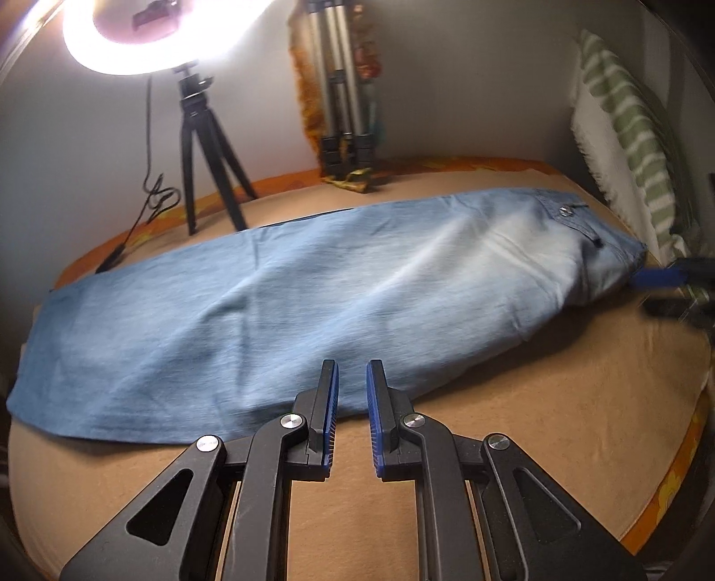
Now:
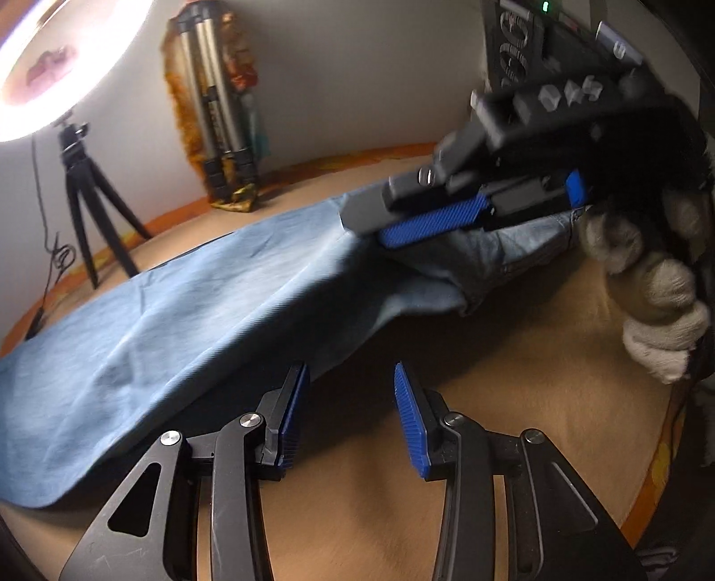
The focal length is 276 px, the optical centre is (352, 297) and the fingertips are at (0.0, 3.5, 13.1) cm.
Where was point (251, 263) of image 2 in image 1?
[372, 239]
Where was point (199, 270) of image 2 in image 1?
[325, 236]
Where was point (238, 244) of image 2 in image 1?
[359, 220]
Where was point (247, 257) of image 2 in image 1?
[368, 233]
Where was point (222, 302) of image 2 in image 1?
[346, 269]
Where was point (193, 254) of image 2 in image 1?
[312, 220]
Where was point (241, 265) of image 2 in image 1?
[363, 240]
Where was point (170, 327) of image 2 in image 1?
[292, 281]
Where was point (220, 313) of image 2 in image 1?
[345, 278]
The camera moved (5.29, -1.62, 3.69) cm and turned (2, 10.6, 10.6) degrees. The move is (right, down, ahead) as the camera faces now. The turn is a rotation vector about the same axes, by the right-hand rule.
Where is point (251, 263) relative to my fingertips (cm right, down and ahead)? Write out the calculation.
Match in image 1: (372, 239)
Lens distortion: too large to triangulate
Depth by eye ~ 24.1 cm
Right of the camera ~ -9.3 cm
Down from the camera ~ -3.1 cm
Offset = (right, down, depth) - fingertips = (-9.3, -3.1, 24.1) - (0.0, 3.5, 13.1) = (-9.3, -6.6, 11.0) cm
Would closing now pinch that exact spot? no
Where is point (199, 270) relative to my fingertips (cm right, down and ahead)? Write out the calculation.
Match in image 1: (325, 236)
Lens distortion: too large to triangulate
Depth by eye ~ 22.8 cm
Right of the camera ~ -14.2 cm
Down from the camera ~ -2.5 cm
Offset = (right, down, depth) - fingertips = (-14.2, -2.5, 22.8) - (0.0, 3.5, 13.1) = (-14.2, -6.0, 9.7) cm
Would closing now pinch that exact spot? no
